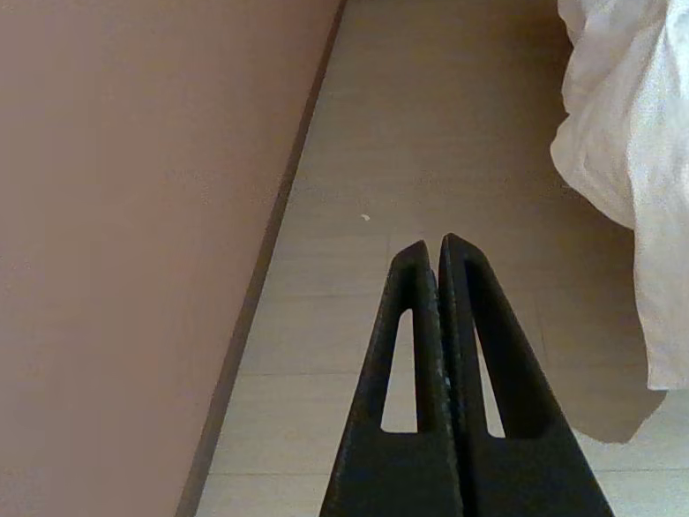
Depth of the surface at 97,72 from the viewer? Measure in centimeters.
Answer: 67.2 cm.
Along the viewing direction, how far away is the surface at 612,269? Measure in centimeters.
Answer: 106.0 cm.
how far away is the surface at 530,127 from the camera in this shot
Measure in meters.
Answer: 1.459 m.
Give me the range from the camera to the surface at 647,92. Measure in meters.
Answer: 0.583 m.
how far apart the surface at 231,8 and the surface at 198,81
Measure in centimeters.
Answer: 23.3 cm.
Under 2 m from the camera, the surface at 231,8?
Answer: Yes.
